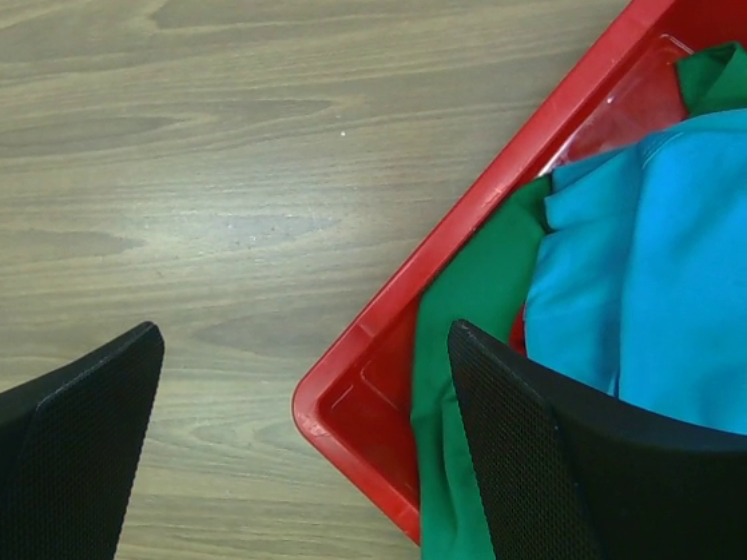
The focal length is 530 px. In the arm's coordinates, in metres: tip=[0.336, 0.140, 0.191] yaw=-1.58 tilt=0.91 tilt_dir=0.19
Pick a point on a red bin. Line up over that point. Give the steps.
Red bin: at (353, 409)
Going straight down, the gripper lands at: (361, 309)
Error right in the picture: about -0.012 m
Error up in the picture: about -0.057 m
Picture right, in the arm's axes = (cos(yaw), sin(yaw)) = (cos(-1.58), sin(-1.58)) = (-0.009, -1.000)
Picture up, in the arm's axes = (-sin(yaw), cos(yaw)) = (1.000, -0.009)
Move = error right * picture right + error up * picture up = -0.012 * (-0.009, -1.000) + (-0.057) * (1.000, -0.009) = (-0.057, 0.013) m
Target = tip + move = (0.336, 0.140) + (-0.057, 0.013) = (0.279, 0.153) m
Length of the move = sqrt((-0.057)^2 + 0.013^2) = 0.058 m
Lined up before moving (within 0.02 m)? 0.058 >= 0.02, so no
